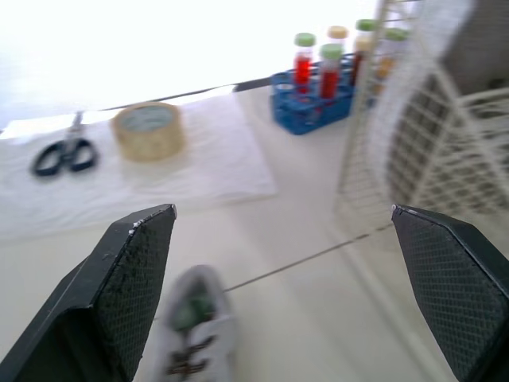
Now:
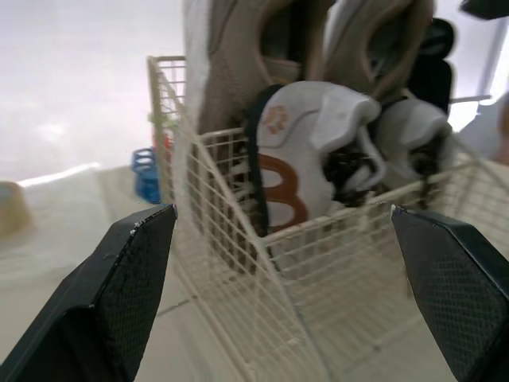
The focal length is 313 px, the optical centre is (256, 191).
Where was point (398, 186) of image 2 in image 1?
out of view
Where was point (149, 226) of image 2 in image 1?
on the gripper
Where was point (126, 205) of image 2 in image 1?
[265, 133]
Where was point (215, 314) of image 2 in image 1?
[379, 259]
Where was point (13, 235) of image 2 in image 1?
[177, 156]
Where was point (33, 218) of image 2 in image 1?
[188, 140]
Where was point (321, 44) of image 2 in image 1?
out of view
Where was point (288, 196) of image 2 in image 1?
out of view
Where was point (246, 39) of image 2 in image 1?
out of view
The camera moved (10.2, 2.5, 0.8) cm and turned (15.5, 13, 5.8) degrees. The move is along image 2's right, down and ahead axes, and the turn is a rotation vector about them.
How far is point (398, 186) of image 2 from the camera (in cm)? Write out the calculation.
Match in image 1: out of view, so can't triangulate
Depth by eye ≈ 25.6 cm
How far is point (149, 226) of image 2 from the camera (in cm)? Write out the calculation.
Match in image 1: it moves with the camera, so can't triangulate
Depth by eye ≈ 7.8 cm
